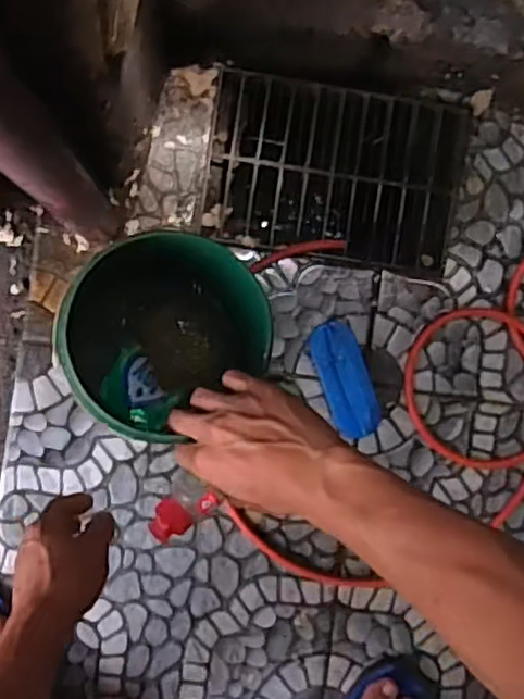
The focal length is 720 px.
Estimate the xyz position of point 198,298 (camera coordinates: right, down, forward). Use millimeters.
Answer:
(-64, -52, 724)

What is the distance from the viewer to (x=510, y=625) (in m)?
0.380

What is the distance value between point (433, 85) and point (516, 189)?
0.535 feet

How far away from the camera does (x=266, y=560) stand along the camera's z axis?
0.846 metres

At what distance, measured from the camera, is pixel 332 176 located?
852 mm

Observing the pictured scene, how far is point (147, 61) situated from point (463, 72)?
40.0 centimetres

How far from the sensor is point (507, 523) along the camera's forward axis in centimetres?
87.9

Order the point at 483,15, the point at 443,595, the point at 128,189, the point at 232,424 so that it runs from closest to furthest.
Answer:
the point at 443,595 → the point at 232,424 → the point at 483,15 → the point at 128,189

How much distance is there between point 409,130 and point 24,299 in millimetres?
495

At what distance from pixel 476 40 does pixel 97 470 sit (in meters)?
0.601

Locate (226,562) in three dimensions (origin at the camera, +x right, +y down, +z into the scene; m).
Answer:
(-0.041, 0.245, 0.841)

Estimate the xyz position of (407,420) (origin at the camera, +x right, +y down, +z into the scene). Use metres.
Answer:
(0.172, 0.083, 0.865)

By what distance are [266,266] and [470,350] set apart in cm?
26.6

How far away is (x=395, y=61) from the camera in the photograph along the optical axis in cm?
86.0

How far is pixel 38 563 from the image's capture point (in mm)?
534

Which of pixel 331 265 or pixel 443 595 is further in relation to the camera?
pixel 331 265

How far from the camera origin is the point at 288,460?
1.652ft

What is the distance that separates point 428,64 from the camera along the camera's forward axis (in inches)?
33.88

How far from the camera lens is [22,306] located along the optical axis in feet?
2.695

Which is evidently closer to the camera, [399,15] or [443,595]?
[443,595]

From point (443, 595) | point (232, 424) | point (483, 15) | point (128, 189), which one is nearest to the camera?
point (443, 595)

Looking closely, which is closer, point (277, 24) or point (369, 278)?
point (277, 24)

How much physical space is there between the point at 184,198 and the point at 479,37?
356 millimetres
